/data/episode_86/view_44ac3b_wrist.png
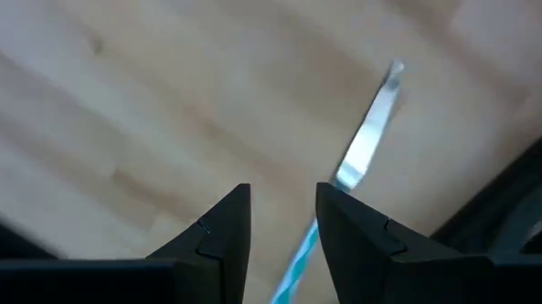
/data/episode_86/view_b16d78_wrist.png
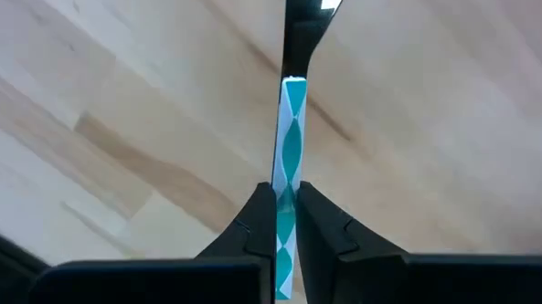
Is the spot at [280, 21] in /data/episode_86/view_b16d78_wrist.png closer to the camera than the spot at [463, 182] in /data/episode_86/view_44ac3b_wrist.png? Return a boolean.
True

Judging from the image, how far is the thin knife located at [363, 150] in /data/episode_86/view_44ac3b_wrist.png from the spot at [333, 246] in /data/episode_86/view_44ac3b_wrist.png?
124 mm

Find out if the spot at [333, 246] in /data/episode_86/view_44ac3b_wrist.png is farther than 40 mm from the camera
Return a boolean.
True

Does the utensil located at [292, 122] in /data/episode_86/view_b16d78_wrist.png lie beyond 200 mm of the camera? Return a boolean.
False

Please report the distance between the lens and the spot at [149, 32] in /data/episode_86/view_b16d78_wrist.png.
111 mm

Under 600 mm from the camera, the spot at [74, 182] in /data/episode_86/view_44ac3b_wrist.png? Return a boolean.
True

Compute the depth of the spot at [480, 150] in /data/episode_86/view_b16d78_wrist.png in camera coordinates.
120 mm

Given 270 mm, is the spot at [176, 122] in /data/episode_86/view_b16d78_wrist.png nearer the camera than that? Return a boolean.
True

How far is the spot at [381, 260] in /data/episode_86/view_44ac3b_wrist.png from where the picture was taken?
63 mm

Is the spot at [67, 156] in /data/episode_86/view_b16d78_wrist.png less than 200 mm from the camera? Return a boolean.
True

